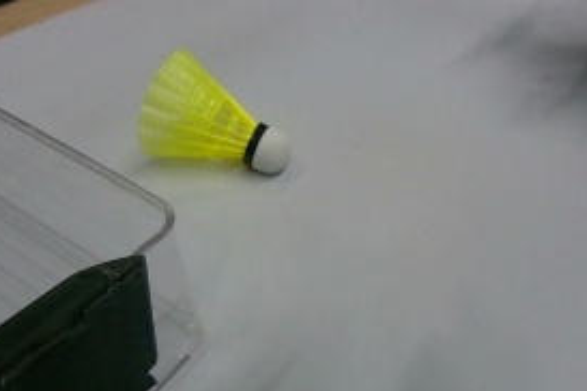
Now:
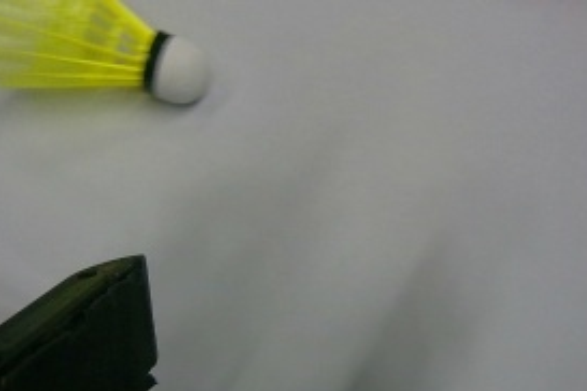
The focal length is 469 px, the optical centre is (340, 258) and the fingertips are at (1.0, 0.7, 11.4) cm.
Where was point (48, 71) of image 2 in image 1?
[187, 140]
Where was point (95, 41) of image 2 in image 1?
[221, 123]
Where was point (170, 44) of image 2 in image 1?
[266, 131]
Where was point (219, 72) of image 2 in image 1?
[295, 158]
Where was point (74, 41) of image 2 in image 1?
[208, 121]
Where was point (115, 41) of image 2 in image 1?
[232, 124]
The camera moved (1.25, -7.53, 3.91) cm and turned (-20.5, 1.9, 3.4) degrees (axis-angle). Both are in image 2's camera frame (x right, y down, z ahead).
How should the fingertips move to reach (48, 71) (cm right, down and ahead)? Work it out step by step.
Same point in image 1: (187, 140)
Lens distortion: small
Corrected for the turn = (187, 140) rotated by (20.5, -1.9, -3.4) degrees = (127, -56)
Parallax in y = -56 - 71 = -127 px
Pixels from centre = -56 - 258 = -314 px
Depth = (focal length · move down - pixels from centre · move ahead) / parallax = (469 · (-7.53) - (-314) · 3.91) / (-127) = (-3531.57 - (-1227.74)) / (-127) = -2303.83 / (-127) = 18.1 cm
Right of the camera ≈ -11.4 cm
Down from the camera ≈ -7.3 cm
Offset = (right, down, depth) - fingertips = (-11.4, -7.3, 18.1) - (1.0, 0.7, 11.4) = (-12.4, -8.0, 6.7) cm
If I closed now, would that point be between the fingertips? no
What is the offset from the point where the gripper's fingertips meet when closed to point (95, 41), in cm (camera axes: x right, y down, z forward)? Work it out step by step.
Same point in image 1: (221, 123)
Lens distortion: small
Corrected for the turn = (221, 123) rotated by (20.5, -1.9, -3.4) degrees = (164, -82)
Parallax in y = -82 - 41 = -123 px
Pixels from centre = -82 - 258 = -340 px
Depth = (focal length · move down - pixels from centre · move ahead) / parallax = (469 · (-7.53) - (-340) · 3.91) / (-123) = (-3531.57 - (-1329.4)) / (-123) = -2202.17 / (-123) = 17.9 cm
Right of the camera = (x - centre x) · depth / focal length = (95 - 340) · 17.9 / 469 = -9.4 cm
Down from the camera = (y - centre y) · depth / focal length = (41 - 258) · 17.9 / 469 = -8.3 cm
Offset = (right, down, depth) - fingertips = (-9.4, -8.3, 17.9) - (1.0, 0.7, 11.4) = (-10.4, -9.0, 6.5) cm
If I closed now, would that point be between the fingertips? no
